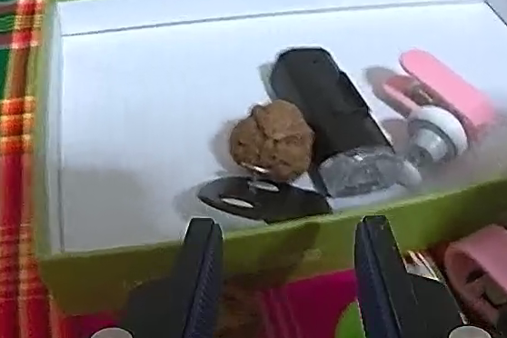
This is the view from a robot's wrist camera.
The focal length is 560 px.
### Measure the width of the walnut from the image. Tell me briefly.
Around 2.8 centimetres, I'd say.

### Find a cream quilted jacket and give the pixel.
I can't tell, because I don't see any cream quilted jacket.

